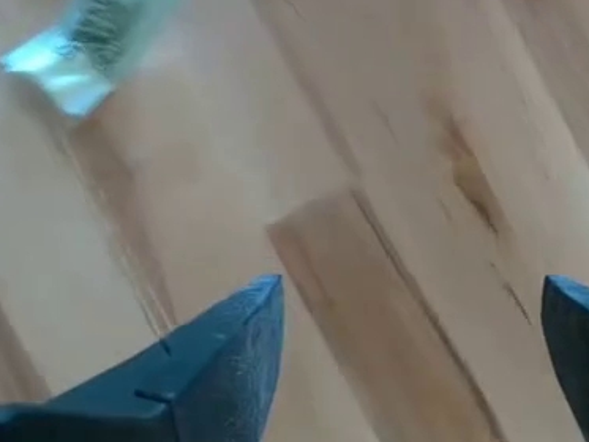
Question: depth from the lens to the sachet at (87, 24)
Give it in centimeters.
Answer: 19.2 cm.

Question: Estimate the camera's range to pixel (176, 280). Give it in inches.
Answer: 7.5 in.

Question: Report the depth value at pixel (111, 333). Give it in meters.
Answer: 0.189 m.

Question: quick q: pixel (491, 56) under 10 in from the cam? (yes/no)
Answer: Yes.

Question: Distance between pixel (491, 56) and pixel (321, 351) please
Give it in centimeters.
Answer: 13.7 cm.

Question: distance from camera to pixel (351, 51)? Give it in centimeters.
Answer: 19.8 cm.

